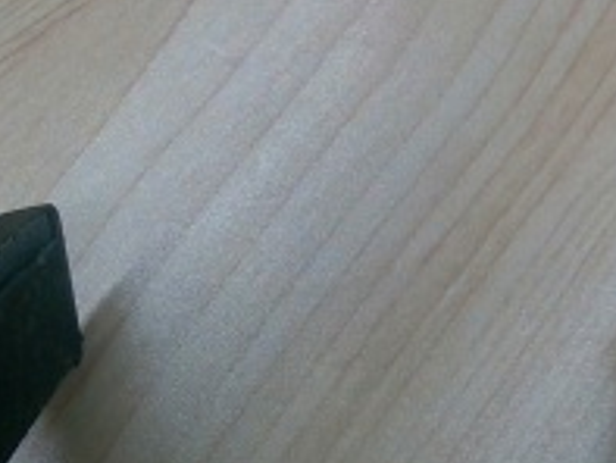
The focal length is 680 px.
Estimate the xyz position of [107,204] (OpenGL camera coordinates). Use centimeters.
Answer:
(-3.0, 0.4, -10.7)

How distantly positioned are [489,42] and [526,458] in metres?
0.069

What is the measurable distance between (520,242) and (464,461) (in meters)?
0.033

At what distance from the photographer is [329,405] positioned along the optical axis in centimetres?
9.2

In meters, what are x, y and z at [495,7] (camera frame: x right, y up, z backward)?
(0.033, 0.040, -0.119)

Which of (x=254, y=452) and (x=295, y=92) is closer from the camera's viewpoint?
(x=254, y=452)

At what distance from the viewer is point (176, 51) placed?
0.118 m

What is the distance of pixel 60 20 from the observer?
122 mm

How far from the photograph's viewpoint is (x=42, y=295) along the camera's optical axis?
0.262 feet

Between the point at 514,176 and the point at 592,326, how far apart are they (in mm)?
26

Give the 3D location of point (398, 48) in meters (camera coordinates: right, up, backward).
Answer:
(0.016, 0.031, -0.116)

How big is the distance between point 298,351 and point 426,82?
5.0cm

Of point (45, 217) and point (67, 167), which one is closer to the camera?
point (45, 217)

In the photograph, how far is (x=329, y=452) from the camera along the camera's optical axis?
9.0 cm

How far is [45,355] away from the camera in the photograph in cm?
8.0

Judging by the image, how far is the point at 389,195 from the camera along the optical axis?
0.104 m

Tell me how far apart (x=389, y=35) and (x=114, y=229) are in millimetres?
56

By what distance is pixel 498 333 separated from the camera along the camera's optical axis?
0.095m

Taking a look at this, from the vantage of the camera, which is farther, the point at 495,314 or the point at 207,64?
the point at 207,64

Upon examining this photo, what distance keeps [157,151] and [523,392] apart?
0.218 feet

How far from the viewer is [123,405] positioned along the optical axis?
94 mm
